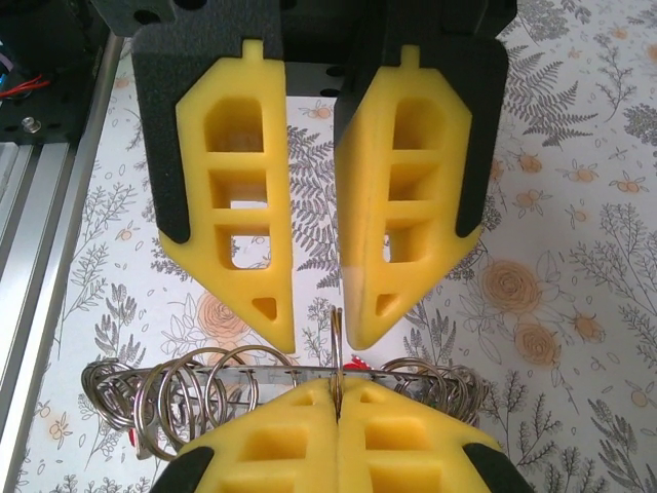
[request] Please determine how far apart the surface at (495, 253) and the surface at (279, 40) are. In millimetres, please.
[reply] Roughly 256 mm in a straight line.
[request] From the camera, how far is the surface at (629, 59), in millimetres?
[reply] Roughly 397 mm.
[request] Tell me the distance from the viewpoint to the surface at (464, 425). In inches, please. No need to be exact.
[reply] Somewhere near 3 in.
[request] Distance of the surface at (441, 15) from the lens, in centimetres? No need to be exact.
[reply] Around 8 cm.
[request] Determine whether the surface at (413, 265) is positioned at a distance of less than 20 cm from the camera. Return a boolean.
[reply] true
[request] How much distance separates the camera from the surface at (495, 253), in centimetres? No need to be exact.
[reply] 29 cm, roughly.
